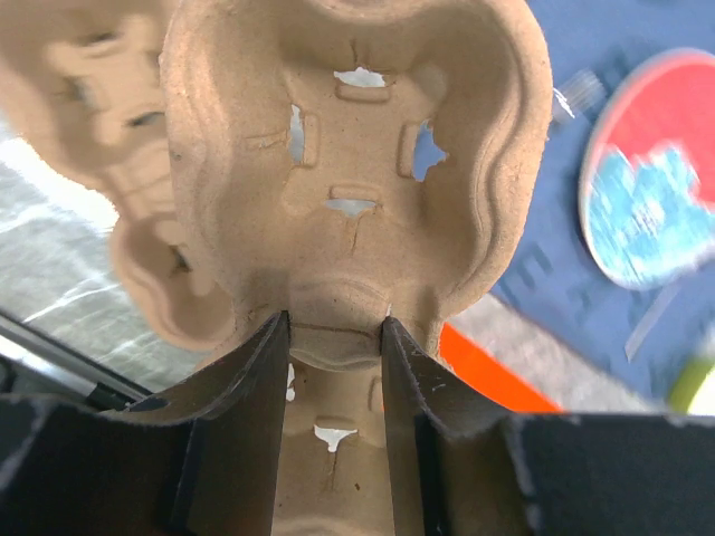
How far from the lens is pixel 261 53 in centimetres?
13.1

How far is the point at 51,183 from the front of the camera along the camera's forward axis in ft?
0.88

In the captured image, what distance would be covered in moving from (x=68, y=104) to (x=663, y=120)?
48.1 centimetres

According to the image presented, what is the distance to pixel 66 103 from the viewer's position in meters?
0.22

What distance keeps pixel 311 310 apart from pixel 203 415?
0.08 metres

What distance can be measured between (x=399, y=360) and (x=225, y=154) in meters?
0.08

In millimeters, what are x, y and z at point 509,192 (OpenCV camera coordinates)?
(44, -22, 124)

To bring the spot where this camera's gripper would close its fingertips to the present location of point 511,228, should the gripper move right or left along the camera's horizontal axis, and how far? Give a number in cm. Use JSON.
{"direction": "right", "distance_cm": 5.2}

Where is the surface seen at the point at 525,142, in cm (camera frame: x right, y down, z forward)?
(4.6, -3.5, 11.8)

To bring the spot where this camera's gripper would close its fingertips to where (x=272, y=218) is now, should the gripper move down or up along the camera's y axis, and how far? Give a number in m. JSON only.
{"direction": "up", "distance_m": 0.036}

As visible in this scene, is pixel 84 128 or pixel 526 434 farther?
pixel 84 128

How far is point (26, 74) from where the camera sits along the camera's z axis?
8.09 inches

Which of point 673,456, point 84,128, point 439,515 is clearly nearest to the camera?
point 673,456

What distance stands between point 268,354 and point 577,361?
1.574ft

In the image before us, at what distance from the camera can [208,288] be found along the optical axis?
0.27 metres

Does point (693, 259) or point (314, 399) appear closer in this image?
point (314, 399)

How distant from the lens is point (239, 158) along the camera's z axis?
0.438 feet

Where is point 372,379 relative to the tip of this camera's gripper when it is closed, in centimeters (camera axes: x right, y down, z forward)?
(1.2, 2.5, 2.5)

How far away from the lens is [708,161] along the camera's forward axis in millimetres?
448

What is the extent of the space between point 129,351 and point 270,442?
0.839ft

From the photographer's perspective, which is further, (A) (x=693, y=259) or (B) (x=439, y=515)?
(A) (x=693, y=259)

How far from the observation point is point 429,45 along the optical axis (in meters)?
0.13

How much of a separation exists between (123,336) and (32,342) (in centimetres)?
5.5

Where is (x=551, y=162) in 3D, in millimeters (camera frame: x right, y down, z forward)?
(175, -97, 389)

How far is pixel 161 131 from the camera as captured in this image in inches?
8.80

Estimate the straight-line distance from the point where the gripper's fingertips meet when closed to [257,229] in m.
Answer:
0.04

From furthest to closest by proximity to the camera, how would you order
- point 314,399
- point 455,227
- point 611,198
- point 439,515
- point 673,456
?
point 611,198
point 314,399
point 455,227
point 439,515
point 673,456
